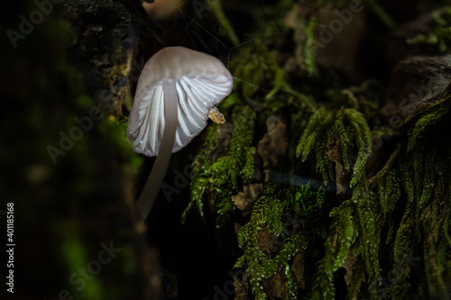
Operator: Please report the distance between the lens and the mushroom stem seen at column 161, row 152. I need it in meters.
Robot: approx. 0.084 meters
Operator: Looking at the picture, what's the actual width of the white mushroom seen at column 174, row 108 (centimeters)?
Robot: approx. 1.8 centimeters
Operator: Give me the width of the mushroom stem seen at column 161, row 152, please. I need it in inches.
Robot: approx. 0.1 inches
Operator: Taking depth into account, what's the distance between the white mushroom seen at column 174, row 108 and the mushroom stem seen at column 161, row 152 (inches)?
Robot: approx. 0.4 inches
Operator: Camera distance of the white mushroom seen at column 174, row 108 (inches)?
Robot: approx. 3.4 inches
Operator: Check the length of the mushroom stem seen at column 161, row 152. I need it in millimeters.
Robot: approx. 27 millimeters
